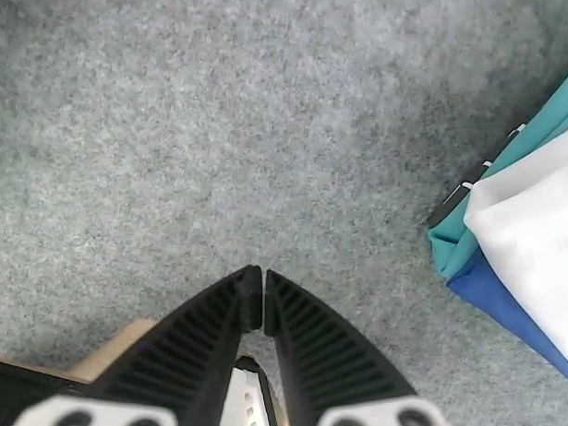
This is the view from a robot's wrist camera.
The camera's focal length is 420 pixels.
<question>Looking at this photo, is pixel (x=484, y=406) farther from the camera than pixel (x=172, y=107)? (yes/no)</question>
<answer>yes</answer>
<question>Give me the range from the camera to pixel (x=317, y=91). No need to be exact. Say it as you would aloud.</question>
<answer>two hundred eleven millimetres</answer>
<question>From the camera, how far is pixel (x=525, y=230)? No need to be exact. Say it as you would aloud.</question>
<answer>one hundred seventy-six millimetres</answer>
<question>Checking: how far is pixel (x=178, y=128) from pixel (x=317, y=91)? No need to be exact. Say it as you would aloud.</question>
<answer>seventy-three millimetres</answer>
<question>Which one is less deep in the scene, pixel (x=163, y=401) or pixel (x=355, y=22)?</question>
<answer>pixel (x=163, y=401)</answer>
